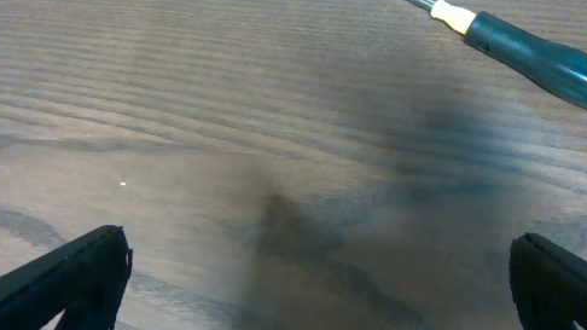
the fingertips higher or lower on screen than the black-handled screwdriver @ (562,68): Lower.
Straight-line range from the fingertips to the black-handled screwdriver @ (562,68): 6 inches.
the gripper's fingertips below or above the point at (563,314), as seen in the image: Above.
